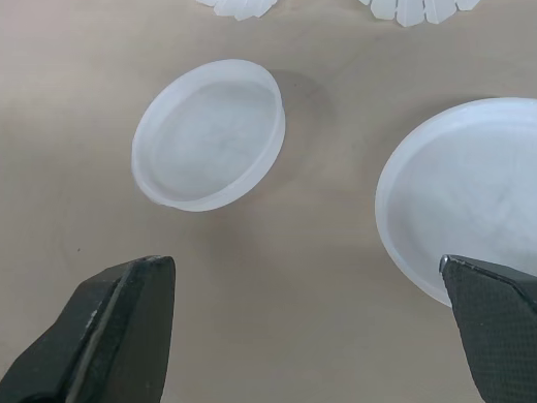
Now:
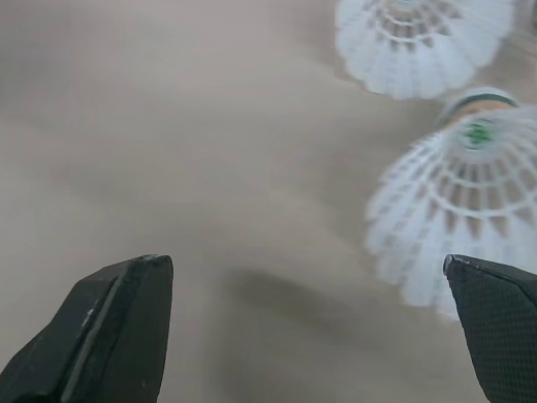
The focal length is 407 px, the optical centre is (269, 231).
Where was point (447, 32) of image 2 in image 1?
out of view
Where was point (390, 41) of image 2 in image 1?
out of view
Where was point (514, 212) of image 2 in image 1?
out of view
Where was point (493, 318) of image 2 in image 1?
on the gripper
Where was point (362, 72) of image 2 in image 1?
out of view
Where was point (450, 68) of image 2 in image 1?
out of view
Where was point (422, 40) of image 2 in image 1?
out of view
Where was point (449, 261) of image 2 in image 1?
on the gripper
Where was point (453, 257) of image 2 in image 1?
on the gripper
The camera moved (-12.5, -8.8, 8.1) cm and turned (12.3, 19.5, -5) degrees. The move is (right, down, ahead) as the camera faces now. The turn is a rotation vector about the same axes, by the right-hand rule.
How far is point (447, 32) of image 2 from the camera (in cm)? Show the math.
Same point in image 1: out of view, so can't triangulate
Depth by eye ≈ 18.3 cm
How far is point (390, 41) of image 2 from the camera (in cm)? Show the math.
Same point in image 1: out of view, so can't triangulate
Depth by eye ≈ 18.3 cm
